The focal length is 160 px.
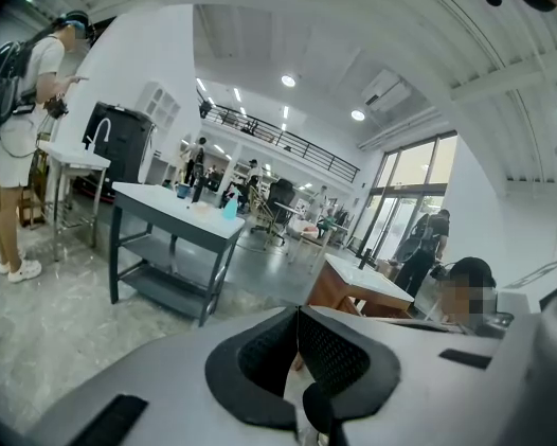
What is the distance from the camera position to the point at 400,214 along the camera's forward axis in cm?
386.5

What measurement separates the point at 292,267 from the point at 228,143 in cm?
580.9

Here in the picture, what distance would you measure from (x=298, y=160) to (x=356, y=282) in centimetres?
596.6

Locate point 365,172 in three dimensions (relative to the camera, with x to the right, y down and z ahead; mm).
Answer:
(3539, -2129, 5832)

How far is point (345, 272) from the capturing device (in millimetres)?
874

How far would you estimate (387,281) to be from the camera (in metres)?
1.046

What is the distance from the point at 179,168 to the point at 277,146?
3673 mm

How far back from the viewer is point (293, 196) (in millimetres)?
3089

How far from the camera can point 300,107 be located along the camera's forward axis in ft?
17.974

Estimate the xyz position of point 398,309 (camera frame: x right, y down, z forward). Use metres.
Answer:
(0.793, 0.586, 0.811)

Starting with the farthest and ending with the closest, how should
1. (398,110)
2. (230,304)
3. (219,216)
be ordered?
(398,110) > (230,304) > (219,216)

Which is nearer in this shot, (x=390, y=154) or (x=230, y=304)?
(x=230, y=304)

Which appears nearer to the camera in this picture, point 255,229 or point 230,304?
point 230,304

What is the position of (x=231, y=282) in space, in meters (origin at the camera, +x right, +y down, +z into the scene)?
(-0.369, 0.454, 1.177)

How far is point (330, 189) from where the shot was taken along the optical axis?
20.041ft

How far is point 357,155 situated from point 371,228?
3.329 meters

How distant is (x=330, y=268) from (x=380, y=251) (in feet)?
13.446

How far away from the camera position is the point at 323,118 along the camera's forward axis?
5.573 metres

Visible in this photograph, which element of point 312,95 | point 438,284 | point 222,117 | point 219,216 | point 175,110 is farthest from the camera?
point 222,117

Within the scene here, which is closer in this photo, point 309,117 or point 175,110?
point 175,110

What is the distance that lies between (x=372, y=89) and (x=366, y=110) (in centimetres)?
125.3

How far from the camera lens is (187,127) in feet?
12.322

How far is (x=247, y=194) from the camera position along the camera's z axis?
424.5 centimetres
